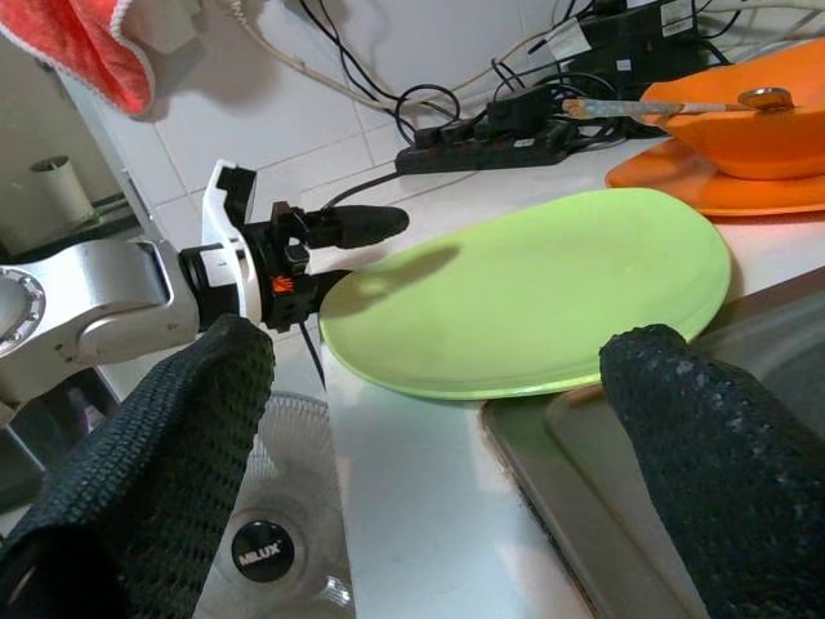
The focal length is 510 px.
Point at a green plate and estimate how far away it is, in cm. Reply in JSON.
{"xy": [503, 308], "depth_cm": 29.0}
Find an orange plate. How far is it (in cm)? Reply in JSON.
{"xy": [672, 168], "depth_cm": 38.8}
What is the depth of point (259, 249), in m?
0.305
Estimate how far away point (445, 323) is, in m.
0.295
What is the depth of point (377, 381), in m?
0.249
